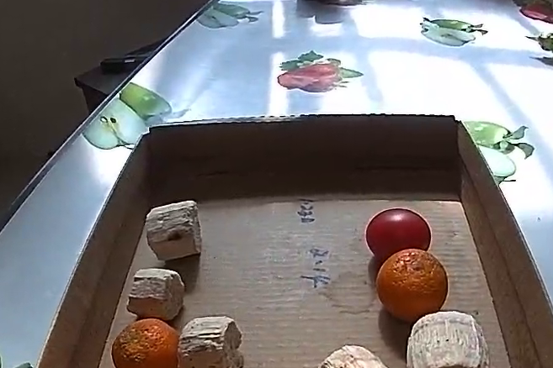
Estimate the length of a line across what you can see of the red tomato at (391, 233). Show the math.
Actual size ≈ 3.2 cm
Edge pixels: (366, 242), (427, 222)
Size in the image = √((427 − 366)² + (242 − 222)²) = 64 px
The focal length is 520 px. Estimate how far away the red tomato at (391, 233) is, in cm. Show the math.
Distance = focal length × actual size / size in the image = 520 × 3.2 / 64 = 26.0 cm
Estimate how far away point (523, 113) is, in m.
0.371
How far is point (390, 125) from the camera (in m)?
0.307
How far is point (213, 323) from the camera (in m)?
0.212
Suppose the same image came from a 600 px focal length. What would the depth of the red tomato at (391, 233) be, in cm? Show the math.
Distance = focal length × actual size / size in the image = 600 × 3.2 / 64 = 30.0 cm
